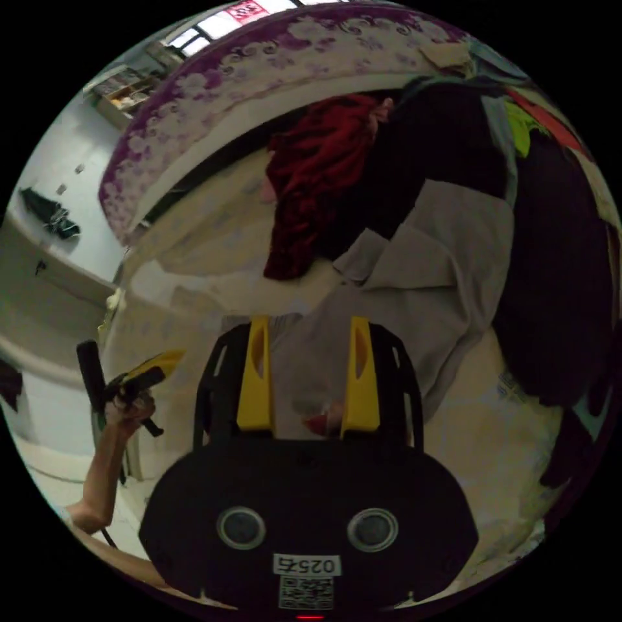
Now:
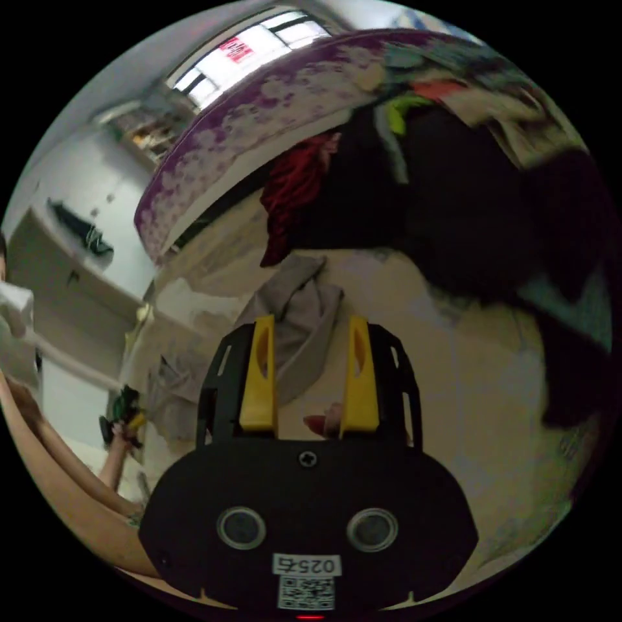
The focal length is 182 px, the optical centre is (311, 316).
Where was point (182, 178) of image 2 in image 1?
[154, 137]
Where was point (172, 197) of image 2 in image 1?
[140, 163]
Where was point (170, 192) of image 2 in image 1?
[138, 156]
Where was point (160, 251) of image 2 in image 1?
[127, 229]
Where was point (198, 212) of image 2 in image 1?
[173, 180]
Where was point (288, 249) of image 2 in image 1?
[314, 257]
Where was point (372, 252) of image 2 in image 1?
[450, 301]
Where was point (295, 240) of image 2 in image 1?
[327, 244]
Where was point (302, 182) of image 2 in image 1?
[345, 156]
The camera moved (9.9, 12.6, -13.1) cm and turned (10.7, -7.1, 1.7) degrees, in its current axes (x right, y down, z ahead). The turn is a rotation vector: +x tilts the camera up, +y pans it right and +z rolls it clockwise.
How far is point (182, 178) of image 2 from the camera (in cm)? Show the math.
Match in image 1: (154, 137)
Lens distortion: too large to triangulate
Depth ≈ 57.6 cm
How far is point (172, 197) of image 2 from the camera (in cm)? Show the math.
Match in image 1: (140, 163)
Lens distortion: too large to triangulate
Depth ≈ 65.6 cm
